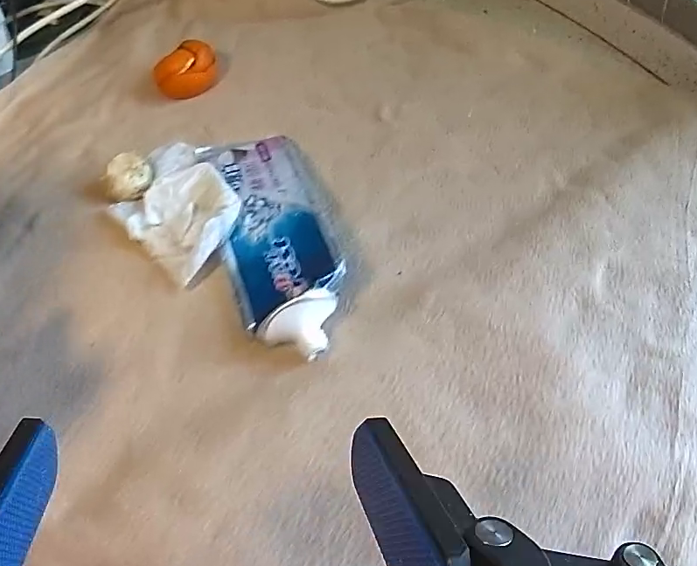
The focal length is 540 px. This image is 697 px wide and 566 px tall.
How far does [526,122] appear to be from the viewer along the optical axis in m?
0.326

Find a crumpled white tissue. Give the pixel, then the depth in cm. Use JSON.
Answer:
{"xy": [185, 217], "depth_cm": 26.7}

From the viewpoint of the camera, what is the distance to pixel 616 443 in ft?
0.663

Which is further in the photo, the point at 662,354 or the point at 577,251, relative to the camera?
the point at 577,251

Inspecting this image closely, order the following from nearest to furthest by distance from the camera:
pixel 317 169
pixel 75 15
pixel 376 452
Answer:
pixel 376 452 → pixel 317 169 → pixel 75 15

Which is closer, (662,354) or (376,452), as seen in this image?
(376,452)

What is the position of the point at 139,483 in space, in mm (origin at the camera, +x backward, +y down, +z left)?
(-198, 84, 83)

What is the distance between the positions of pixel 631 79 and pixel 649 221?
165mm

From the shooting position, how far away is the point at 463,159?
1.007 feet

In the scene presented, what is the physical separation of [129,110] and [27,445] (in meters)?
0.317

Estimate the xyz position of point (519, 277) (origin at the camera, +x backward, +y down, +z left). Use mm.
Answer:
(-255, -3, -85)

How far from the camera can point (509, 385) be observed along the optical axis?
0.725 feet

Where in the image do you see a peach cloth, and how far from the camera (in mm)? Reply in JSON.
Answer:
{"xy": [522, 274], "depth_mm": 256}

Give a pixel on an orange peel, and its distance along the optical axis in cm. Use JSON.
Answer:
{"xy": [187, 69], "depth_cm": 33.8}

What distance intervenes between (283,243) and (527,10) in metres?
0.382

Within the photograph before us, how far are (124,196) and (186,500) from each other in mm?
181

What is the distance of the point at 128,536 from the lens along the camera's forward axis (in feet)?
0.606

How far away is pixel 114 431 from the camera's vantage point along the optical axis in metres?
0.213

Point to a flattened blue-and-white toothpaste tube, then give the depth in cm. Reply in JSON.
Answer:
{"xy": [286, 252], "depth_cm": 24.7}

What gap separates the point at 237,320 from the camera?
0.247 m

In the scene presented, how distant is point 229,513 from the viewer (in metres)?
0.191
